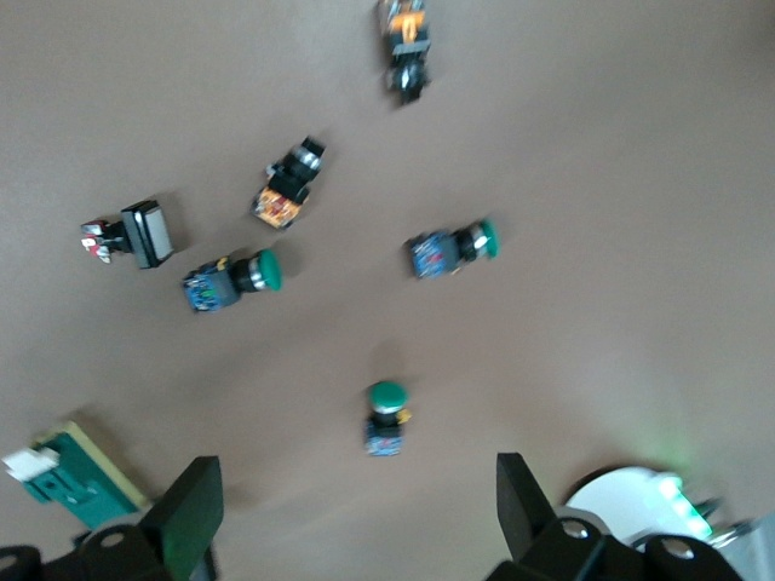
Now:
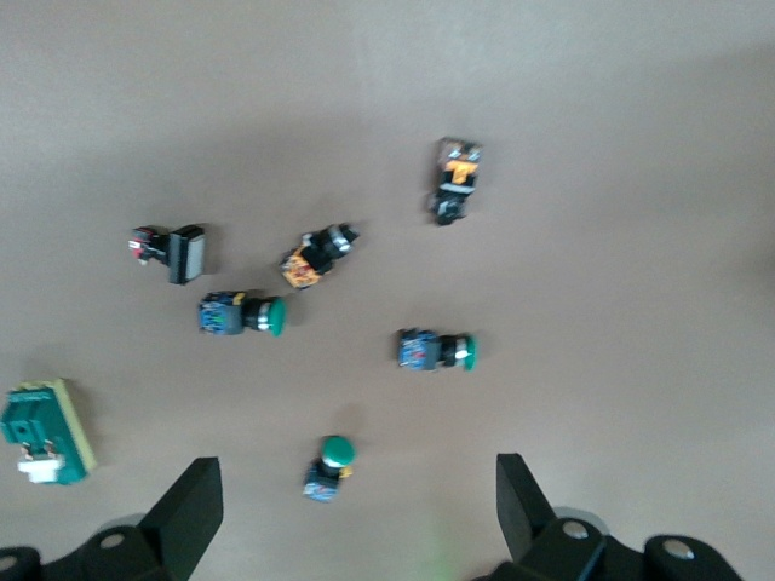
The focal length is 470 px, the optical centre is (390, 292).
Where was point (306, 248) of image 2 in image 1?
[273, 178]
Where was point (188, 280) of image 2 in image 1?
[160, 260]
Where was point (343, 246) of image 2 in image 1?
[312, 162]
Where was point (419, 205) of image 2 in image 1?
[378, 90]
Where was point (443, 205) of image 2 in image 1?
[404, 75]
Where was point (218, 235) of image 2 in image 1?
[175, 202]
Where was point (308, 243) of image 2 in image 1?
[273, 172]
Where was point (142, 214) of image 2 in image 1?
[85, 207]
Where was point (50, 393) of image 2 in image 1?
[67, 438]
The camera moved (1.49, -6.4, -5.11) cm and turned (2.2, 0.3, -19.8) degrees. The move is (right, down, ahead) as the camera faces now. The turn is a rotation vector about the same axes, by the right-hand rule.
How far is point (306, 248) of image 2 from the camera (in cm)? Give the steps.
Match in image 1: (273, 178)
Lens distortion: small
Without the rotation = (273, 178) rotated by (-2.2, -0.3, 19.8) degrees = (314, 164)
Parallax in y = 164 - 248 = -84 px
Pixels from centre = 164 - 292 = -128 px
Depth = (focal length · move down - pixels from centre · move ahead) / parallax = (470 · (-6.4) - (-128) · (-5.11)) / (-84) = (-3008 - 654.08) / (-84) = -3662.08 / (-84) = 43.6 cm
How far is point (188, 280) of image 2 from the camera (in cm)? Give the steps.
Match in image 1: (160, 260)
Lens distortion: small
Without the rotation = (160, 260) rotated by (-2.2, -0.3, 19.8) degrees = (179, 201)
Parallax in y = 201 - 280 = -79 px
Pixels from centre = 201 - 292 = -91 px
Depth = (focal length · move down - pixels from centre · move ahead) / parallax = (470 · (-6.4) - (-91) · (-5.11)) / (-79) = (-3008 - 465.01) / (-79) = -3473.01 / (-79) = 44.0 cm
